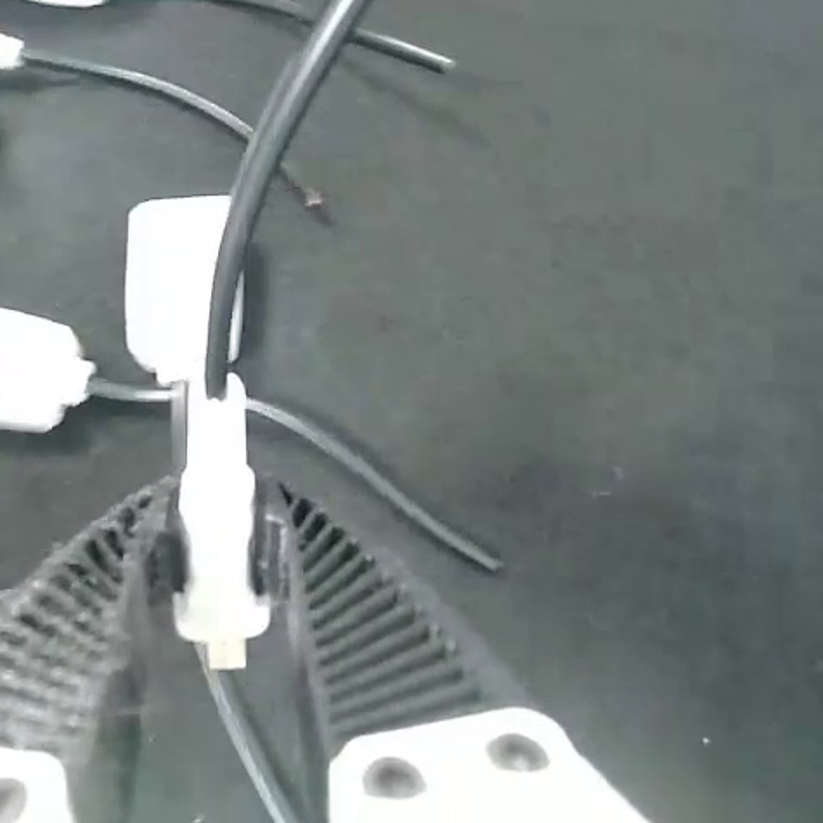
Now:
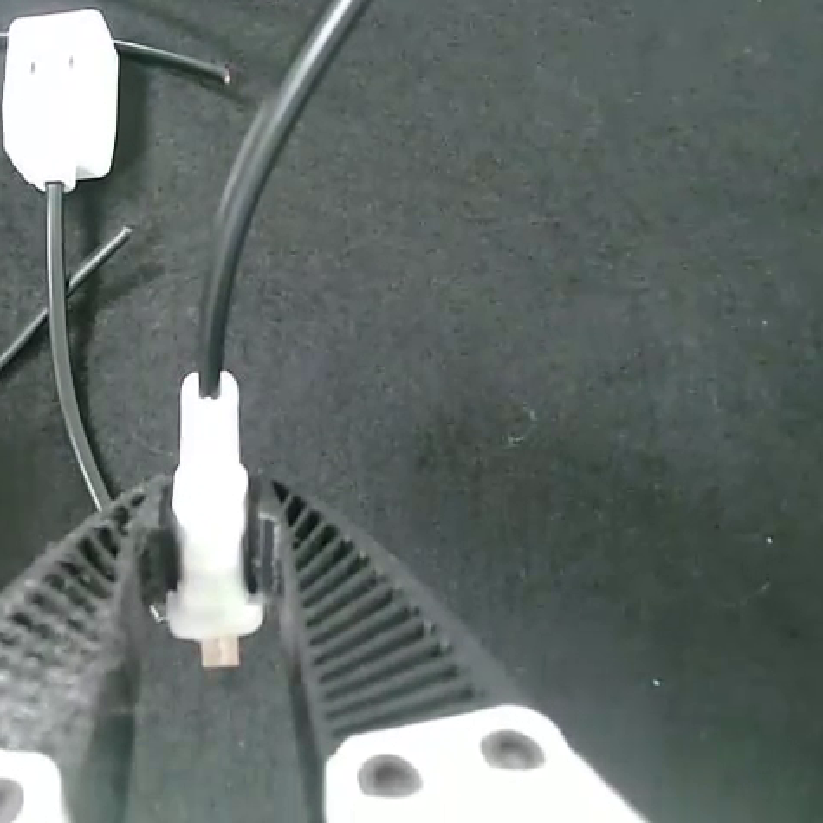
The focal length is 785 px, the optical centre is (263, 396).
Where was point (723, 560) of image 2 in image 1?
[788, 633]
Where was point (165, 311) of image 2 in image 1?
[281, 323]
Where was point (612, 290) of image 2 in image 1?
[714, 362]
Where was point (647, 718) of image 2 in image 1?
[695, 770]
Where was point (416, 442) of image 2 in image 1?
[506, 480]
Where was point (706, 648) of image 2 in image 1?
[760, 714]
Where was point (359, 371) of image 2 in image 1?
[459, 405]
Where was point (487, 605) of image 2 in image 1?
[556, 643]
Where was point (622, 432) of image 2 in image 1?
[707, 499]
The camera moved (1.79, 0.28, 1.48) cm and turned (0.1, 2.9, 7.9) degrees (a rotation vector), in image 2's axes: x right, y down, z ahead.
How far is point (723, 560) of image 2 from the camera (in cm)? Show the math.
Match in image 1: (788, 633)
Lens distortion: small
Without the rotation = (788, 633) rotated by (-0.1, -2.9, -7.9) degrees = (759, 557)
Disparity in x = 759 - 723 = 36 px
Pixels from centre = 759 - 263 = 496 px
Depth = (focal length × move right - pixels from centre × move ahead) / disparity = (785 × 1.79 - 496 × 1.48) / 36 = (1405.15 - 734.08) / 36 = 671.07 / 36 = 18.6 cm
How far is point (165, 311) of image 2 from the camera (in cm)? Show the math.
Match in image 1: (281, 323)
Lens distortion: small
Without the rotation = (281, 323) rotated by (-0.1, -2.9, -7.9) degrees = (231, 325)
Disparity in x = 231 - 165 = 66 px
Pixels from centre = 231 - 263 = -32 px
Depth = (focal length × move right - pixels from centre × move ahead) / disparity = (785 × 1.79 - (-32) × 1.48) / 66 = (1405.15 - (-47.36)) / 66 = 1452.51 / 66 = 22.0 cm
